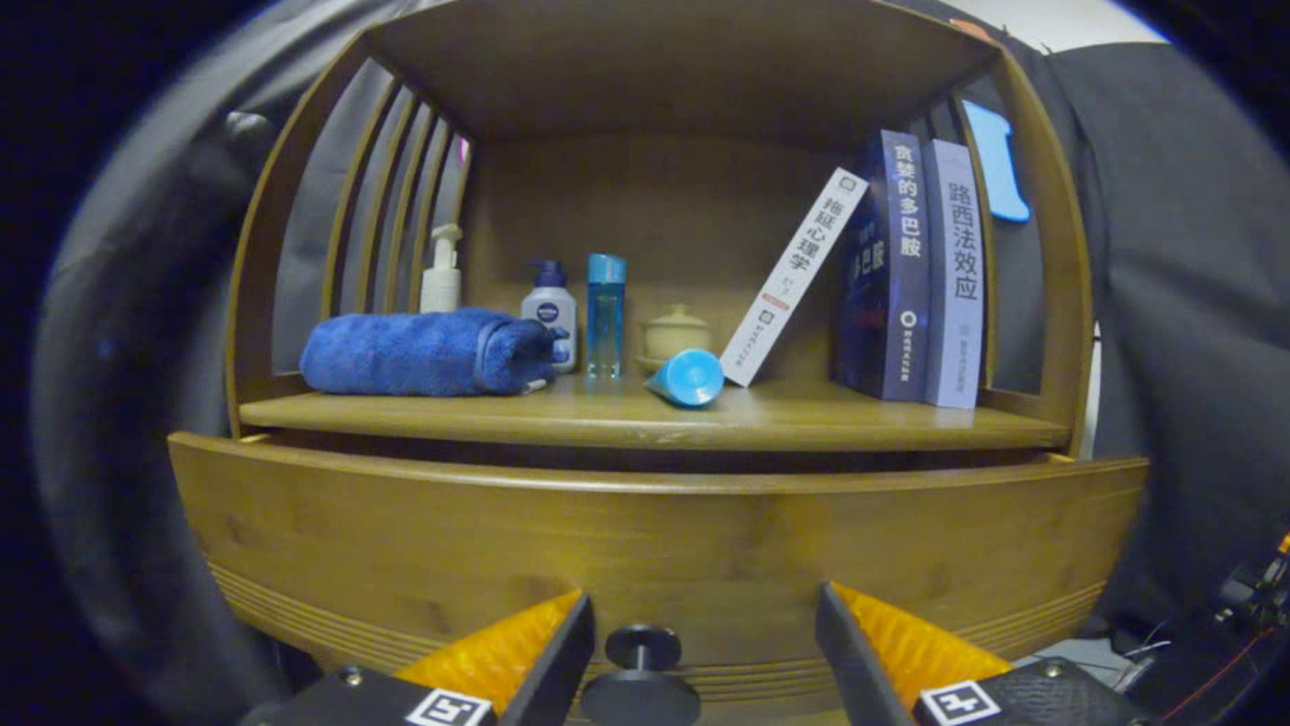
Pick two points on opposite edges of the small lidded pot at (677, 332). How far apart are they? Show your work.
True size ~ 6.7 cm
Opposite edges: (644, 343), (710, 323)
Size in the image = sqrt((710 - 644)**2 + (343 - 323)**2) = 69 px
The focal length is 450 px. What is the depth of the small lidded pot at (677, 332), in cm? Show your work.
Depth = focal length * true size / size in the image = 450 * 6.7 / 69 = 43.7 cm
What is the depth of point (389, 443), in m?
0.192
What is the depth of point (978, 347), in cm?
28.8
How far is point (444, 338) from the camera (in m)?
0.240
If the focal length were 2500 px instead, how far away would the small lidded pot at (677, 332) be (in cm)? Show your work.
Depth = focal length * true size / size in the image = 2500 * 6.7 / 69 = 242.8 cm
